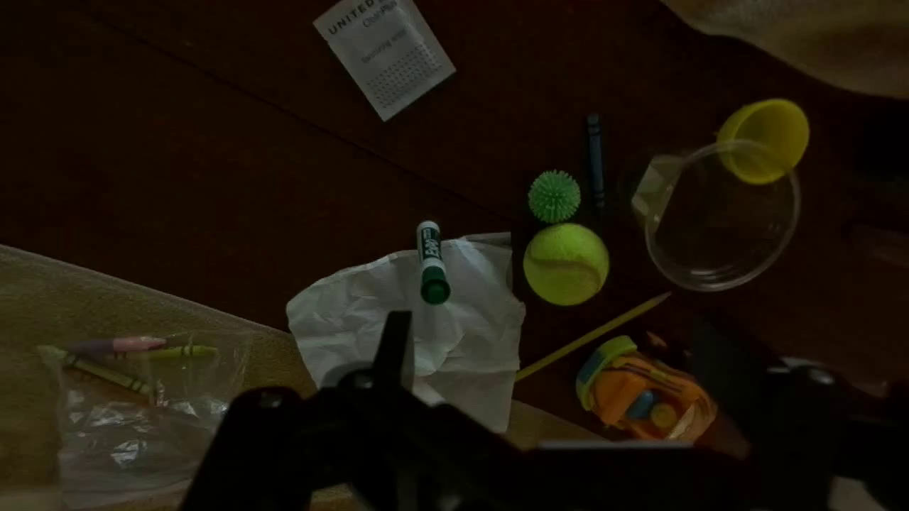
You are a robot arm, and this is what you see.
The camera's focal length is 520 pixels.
Q: From this photo, how wide is the smaller spiky green ball at (554, 196)?
A: 1.6in
Q: I want the one farther from the camera, the pencil or the green marker.
A: the pencil
Q: What is the true 3D distance from the orange toy truck at (642, 397) to the small yellow cup at (770, 135)?
A: 9.0in
